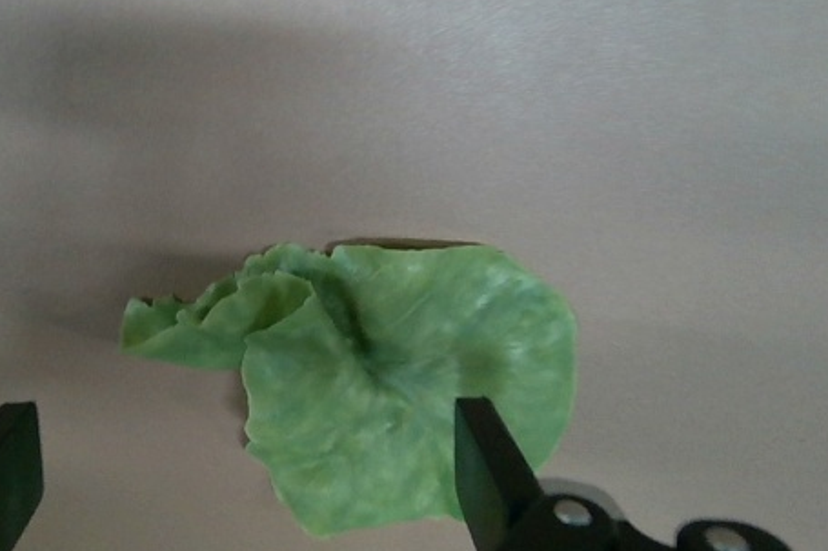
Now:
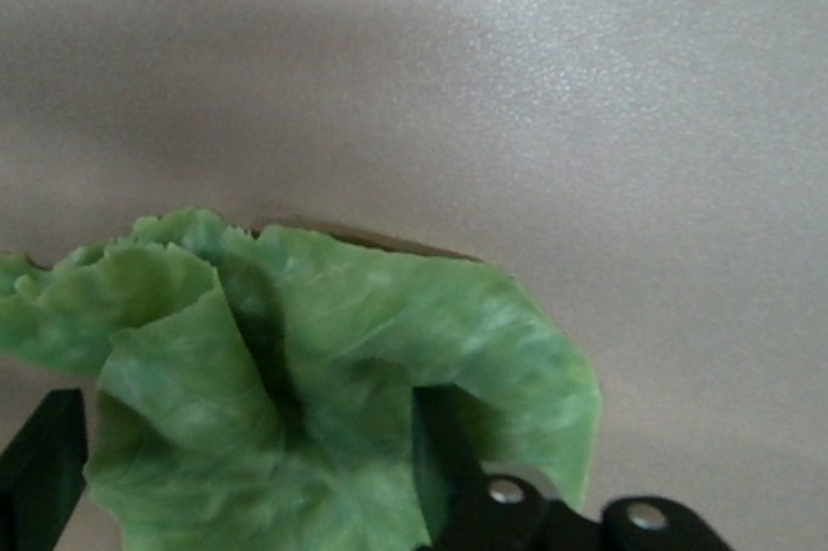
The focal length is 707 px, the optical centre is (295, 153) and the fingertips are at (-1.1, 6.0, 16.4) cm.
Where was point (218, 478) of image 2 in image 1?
[332, 419]
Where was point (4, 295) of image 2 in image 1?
[170, 325]
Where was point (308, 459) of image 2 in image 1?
[390, 394]
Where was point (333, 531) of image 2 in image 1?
[414, 441]
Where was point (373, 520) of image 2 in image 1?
[439, 429]
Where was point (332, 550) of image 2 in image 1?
[415, 453]
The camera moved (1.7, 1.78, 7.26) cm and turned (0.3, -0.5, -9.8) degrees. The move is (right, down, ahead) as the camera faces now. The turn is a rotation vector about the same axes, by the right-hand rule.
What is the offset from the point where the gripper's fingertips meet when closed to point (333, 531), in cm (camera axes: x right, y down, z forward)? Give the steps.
Same point in image 1: (414, 441)
Lens distortion: small
Corrected for the turn = (414, 441) rotated by (-0.3, 0.5, 9.8) degrees = (369, 462)
Shift in y = 462 - 531 = -69 px
Pixels from centre = 462 - 153 = 309 px
Depth = (focal length · move down - pixels from centre · move ahead) / shift = (707 · 1.78 - 309 · 7.26) / (-69) = (1258.46 - 2243.34) / (-69) = -984.88 / (-69) = 14.3 cm
Right of the camera = (x - centre x) · depth / focal length = (333 - 295) · 14.3 / 707 = 0.8 cm
Down from the camera = (y - centre y) · depth / focal length = (531 - 153) · 14.3 / 707 = 7.6 cm
From the fingertips = (right, down, depth) - fingertips = (0.8, 7.6, 14.3) - (-1.1, 6.0, 16.4) = (1.9, 1.6, -2.1) cm
Would the fingertips close on that exact spot? maybe
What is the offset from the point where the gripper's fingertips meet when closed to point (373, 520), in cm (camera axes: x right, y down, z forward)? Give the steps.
Same point in image 1: (439, 429)
Lens distortion: small
Corrected for the turn = (439, 429) rotated by (-0.3, 0.5, 9.8) degrees = (396, 455)
Shift in y = 455 - 520 = -65 px
Pixels from centre = 455 - 153 = 302 px
Depth = (focal length · move down - pixels from centre · move ahead) / shift = (707 · 1.78 - 302 · 7.26) / (-65) = (1258.46 - 2192.52) / (-65) = -934.06 / (-65) = 14.4 cm
Right of the camera = (x - centre x) · depth / focal length = (373 - 295) · 14.4 / 707 = 1.6 cm
Down from the camera = (y - centre y) · depth / focal length = (520 - 153) · 14.4 / 707 = 7.5 cm
From the fingertips = (right, down, depth) - fingertips = (1.6, 7.5, 14.4) - (-1.1, 6.0, 16.4) = (2.7, 1.5, -2.0) cm
Would the fingertips close on that exact spot? maybe
